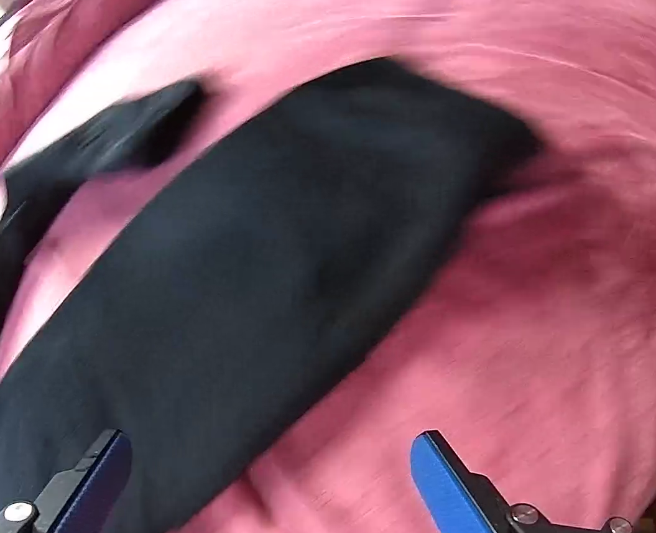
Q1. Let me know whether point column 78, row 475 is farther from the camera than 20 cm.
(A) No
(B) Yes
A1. (A)

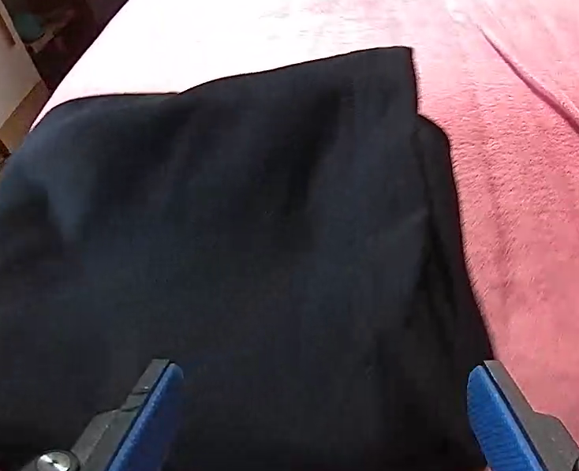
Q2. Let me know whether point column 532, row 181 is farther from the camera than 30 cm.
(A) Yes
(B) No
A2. (B)

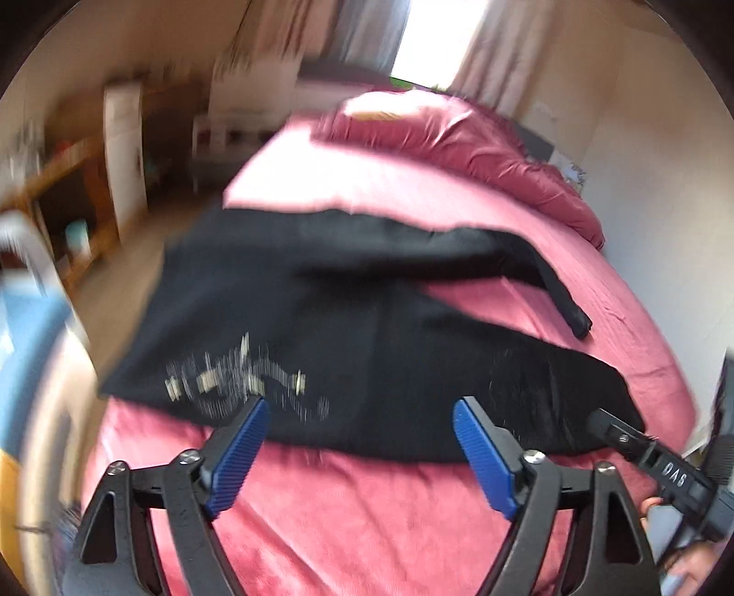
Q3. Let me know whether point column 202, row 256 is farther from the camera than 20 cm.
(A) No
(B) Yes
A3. (B)

